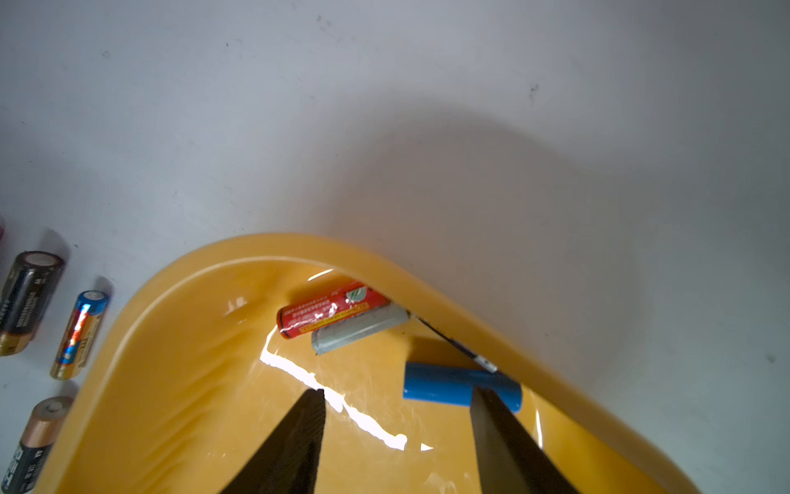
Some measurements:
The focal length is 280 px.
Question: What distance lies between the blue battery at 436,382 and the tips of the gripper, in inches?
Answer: 1in.

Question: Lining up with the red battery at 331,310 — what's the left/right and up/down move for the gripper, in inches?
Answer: 1in left, 1in up.

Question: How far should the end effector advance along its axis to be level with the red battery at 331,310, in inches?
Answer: 1in.

